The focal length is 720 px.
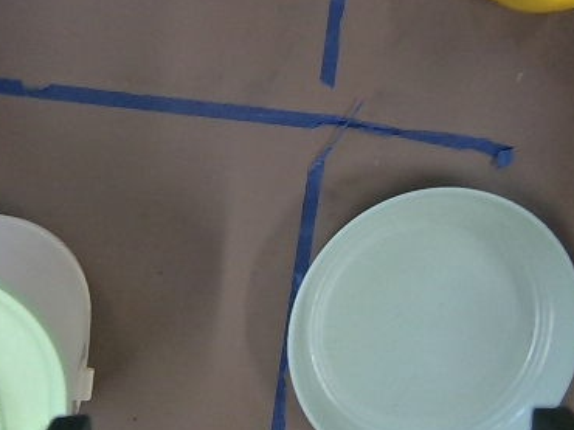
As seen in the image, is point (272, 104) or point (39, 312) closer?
point (39, 312)

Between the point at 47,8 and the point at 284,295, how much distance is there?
9.65 inches

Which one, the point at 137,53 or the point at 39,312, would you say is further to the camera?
the point at 137,53

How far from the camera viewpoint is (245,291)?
49.2 centimetres

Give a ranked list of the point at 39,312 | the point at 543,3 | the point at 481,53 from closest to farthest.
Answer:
the point at 39,312 < the point at 543,3 < the point at 481,53

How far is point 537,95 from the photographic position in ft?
1.602

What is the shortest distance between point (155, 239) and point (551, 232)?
0.868 ft

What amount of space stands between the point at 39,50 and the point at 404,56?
238 millimetres

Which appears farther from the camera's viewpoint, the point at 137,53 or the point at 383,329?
the point at 383,329

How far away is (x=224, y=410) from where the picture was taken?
506 mm

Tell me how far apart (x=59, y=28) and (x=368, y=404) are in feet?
1.070

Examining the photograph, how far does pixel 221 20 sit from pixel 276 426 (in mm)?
279

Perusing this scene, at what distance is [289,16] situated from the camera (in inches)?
18.12

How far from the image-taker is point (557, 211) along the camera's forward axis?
1.660ft

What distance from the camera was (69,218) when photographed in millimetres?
470

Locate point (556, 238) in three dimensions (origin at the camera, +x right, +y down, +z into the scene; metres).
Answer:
(0.180, 0.015, 0.491)

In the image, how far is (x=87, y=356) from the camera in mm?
477

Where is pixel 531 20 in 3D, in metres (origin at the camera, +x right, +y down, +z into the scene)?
(0.163, -0.130, 0.477)

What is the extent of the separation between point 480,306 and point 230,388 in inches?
7.12

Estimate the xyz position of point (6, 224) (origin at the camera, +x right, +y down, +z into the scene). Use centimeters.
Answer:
(-17.3, 0.6, 43.9)

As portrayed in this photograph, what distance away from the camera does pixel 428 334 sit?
50.5cm

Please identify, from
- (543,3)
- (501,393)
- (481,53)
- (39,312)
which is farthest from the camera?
(501,393)

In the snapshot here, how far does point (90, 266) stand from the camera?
477mm
